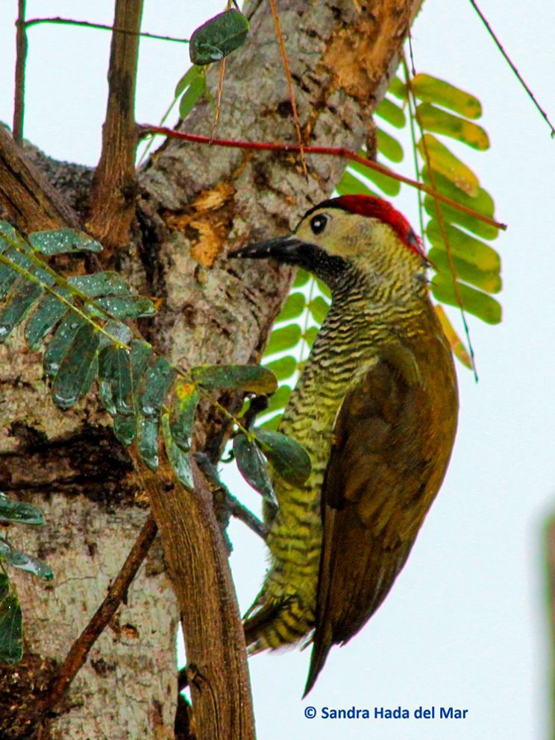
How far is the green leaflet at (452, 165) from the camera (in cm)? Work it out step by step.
Edges: (420, 140), (477, 193)
True size ~ 2.6 cm
Size in pixels = sqrt((477 - 420)**2 + (193 - 140)**2) = 78 px
Focal length ~ 10910 px
Distance from the camera = focal length * true size / size in pixels = 10910 * 2.6 / 78 = 363.7 cm
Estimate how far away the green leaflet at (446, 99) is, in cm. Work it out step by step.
Edges: (410, 82), (482, 108)
True size ~ 2.6 cm
Size in pixels = sqrt((482 - 410)**2 + (108 - 82)**2) = 77 px
Distance from the camera = focal length * true size / size in pixels = 10910 * 2.6 / 77 = 368.4 cm
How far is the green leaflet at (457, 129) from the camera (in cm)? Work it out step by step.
Edges: (416, 112), (490, 142)
True size ~ 2.7 cm
Size in pixels = sqrt((490 - 416)**2 + (142 - 112)**2) = 80 px
Distance from the camera = focal length * true size / size in pixels = 10910 * 2.7 / 80 = 368.2 cm
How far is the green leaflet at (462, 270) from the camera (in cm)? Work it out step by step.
Edges: (430, 260), (501, 283)
True size ~ 2.6 cm
Size in pixels = sqrt((501 - 430)**2 + (283 - 260)**2) = 75 px
Distance from the camera = focal length * true size / size in pixels = 10910 * 2.6 / 75 = 378.2 cm
